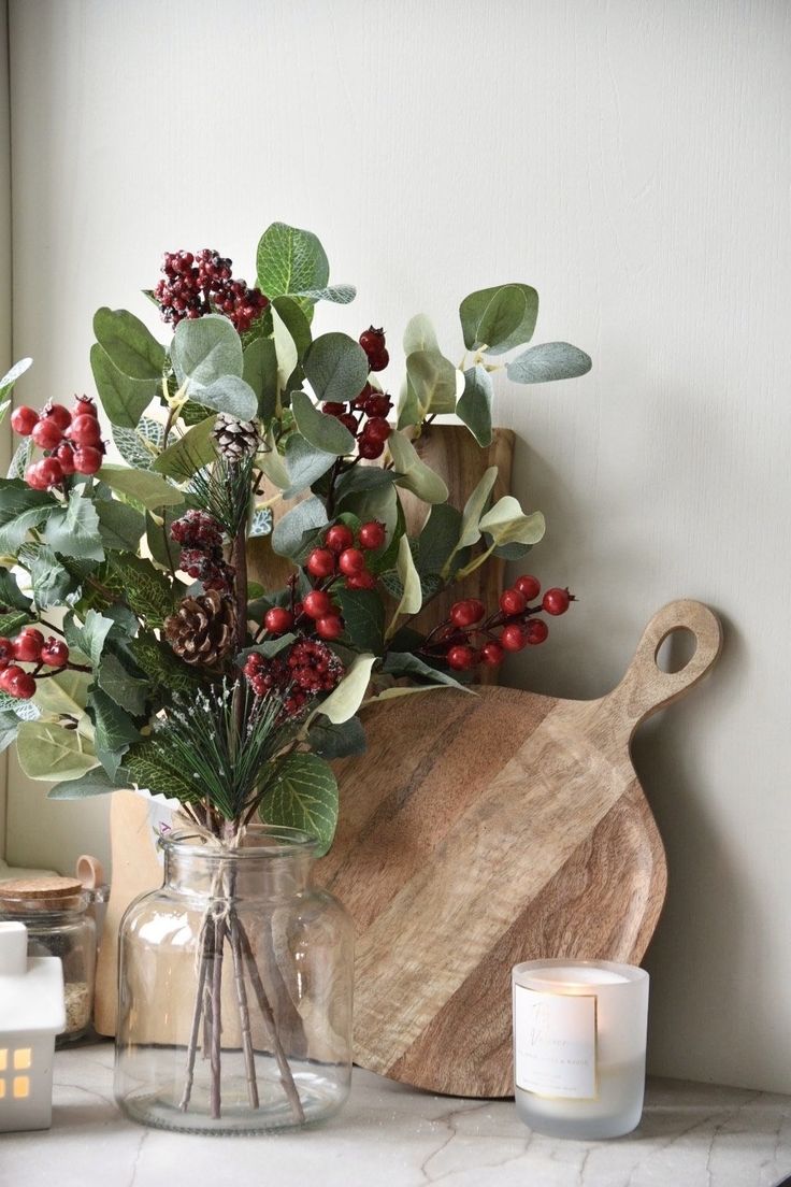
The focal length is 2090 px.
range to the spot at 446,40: 1.50 m
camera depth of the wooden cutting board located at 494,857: 1.41 m
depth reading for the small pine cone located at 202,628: 1.30 m
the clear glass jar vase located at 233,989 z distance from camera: 1.35 m
